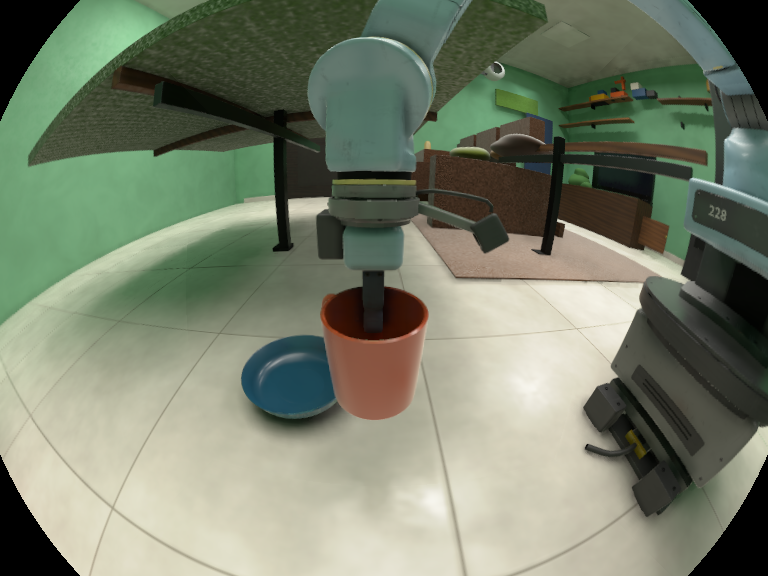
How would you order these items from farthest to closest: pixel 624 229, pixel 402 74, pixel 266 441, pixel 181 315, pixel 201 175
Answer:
pixel 201 175
pixel 624 229
pixel 181 315
pixel 266 441
pixel 402 74

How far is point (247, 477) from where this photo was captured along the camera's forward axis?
0.809 ft

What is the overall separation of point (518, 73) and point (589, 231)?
3.472m

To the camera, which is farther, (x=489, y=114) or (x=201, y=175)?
(x=489, y=114)

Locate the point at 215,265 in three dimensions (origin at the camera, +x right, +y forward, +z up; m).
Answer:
(-0.796, 1.007, 0.106)

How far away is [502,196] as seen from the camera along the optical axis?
1.588 meters

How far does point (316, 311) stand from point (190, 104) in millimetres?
626

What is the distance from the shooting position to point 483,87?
337.3cm

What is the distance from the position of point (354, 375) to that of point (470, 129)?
489.9 cm

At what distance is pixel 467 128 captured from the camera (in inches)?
147.72

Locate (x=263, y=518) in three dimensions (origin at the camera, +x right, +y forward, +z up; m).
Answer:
(-0.152, 0.196, -0.290)

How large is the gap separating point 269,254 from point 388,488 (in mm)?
1131

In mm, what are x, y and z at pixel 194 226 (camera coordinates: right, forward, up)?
(-2034, 2120, 660)

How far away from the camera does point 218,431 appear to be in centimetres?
30.5

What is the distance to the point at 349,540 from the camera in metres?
0.188

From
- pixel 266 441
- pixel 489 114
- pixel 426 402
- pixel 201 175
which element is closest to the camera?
pixel 266 441

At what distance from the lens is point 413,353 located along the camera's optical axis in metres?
0.169

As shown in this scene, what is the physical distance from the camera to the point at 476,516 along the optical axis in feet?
0.692

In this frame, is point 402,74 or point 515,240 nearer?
point 402,74

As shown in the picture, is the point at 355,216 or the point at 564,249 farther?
the point at 564,249

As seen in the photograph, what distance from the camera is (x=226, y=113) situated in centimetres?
47.5

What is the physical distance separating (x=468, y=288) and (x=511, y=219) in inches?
46.20

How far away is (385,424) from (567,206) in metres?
4.304
